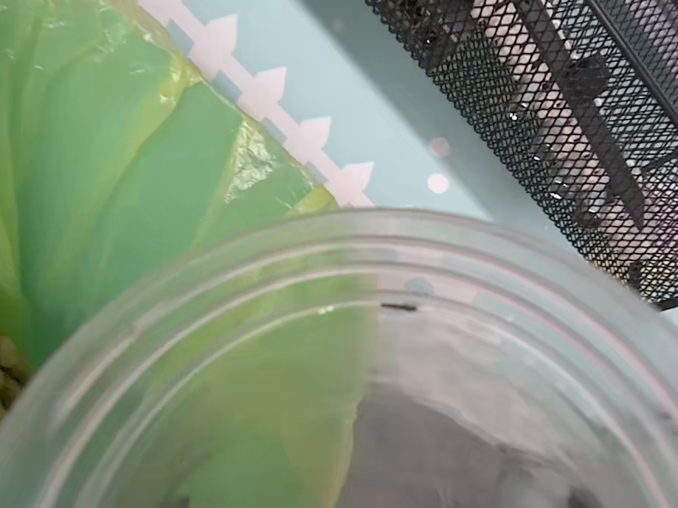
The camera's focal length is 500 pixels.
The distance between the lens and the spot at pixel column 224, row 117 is 25 centimeters.
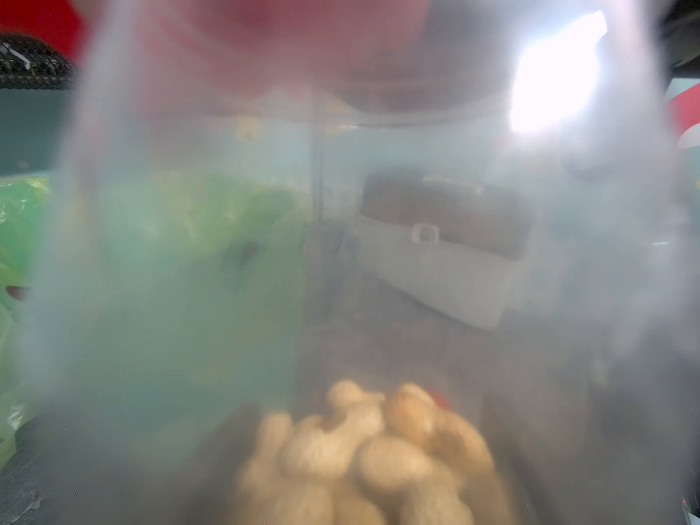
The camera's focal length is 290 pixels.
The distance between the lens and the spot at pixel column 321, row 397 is 19 centimeters.
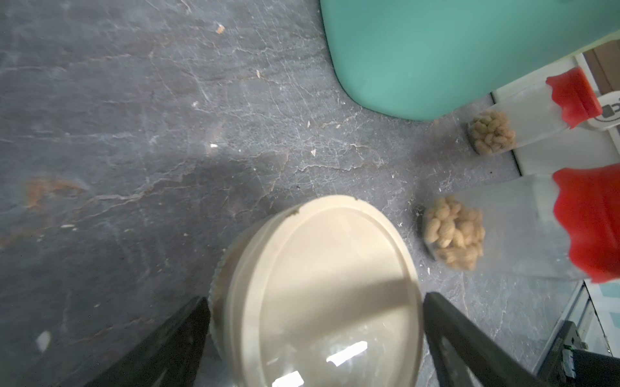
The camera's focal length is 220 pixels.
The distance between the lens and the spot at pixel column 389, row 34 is 16 centimeters.
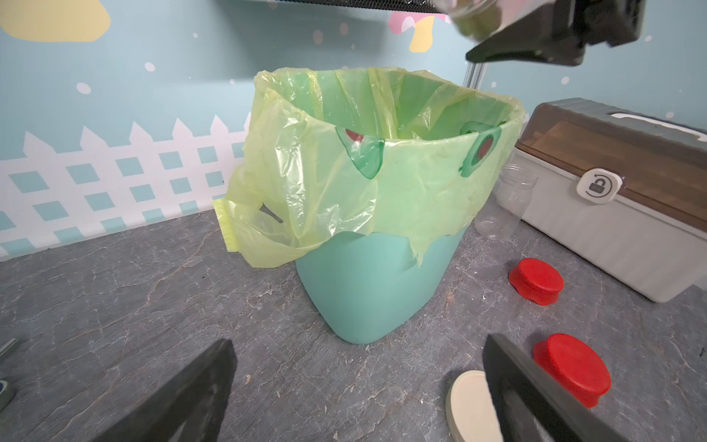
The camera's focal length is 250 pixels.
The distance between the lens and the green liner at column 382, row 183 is 15 centimeters.
